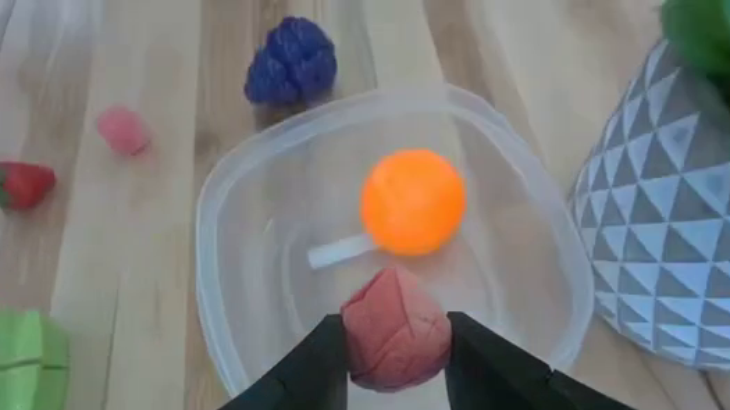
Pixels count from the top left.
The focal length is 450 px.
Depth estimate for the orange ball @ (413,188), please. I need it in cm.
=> 21.4 centimetres.
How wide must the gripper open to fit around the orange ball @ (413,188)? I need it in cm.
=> 5.0 centimetres.
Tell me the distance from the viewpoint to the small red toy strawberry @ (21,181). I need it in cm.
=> 28.9 centimetres.
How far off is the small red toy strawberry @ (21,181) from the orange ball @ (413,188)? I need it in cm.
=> 25.5 centimetres.
